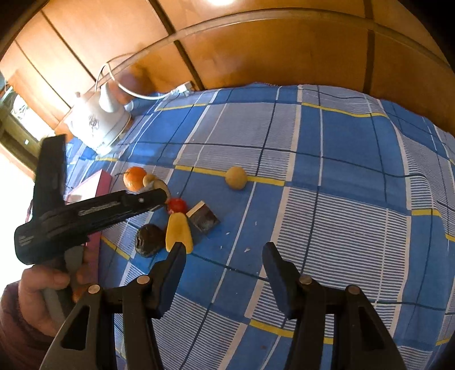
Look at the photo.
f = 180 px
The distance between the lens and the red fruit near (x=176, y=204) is 21 centimeters.
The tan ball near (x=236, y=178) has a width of 3 centimeters.
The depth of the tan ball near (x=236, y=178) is 20 centimeters.
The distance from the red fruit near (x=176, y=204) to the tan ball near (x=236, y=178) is 8 centimeters.
